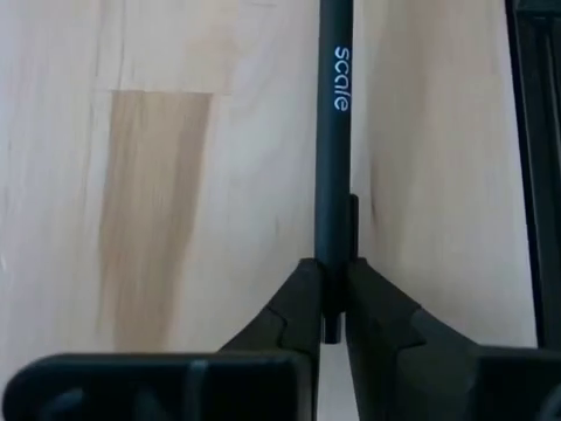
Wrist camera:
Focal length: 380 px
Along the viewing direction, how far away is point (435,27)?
Approximately 10.9 centimeters.
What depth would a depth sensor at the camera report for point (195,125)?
I'd say 10.5 centimeters.
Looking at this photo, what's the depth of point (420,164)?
Depth: 10.4 centimeters.
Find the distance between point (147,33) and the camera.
It's about 10.9 centimeters away.
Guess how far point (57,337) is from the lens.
9.8 centimeters, roughly.
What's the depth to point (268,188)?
Around 10.1 centimeters.
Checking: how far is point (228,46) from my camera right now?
Maybe 10.8 centimeters.
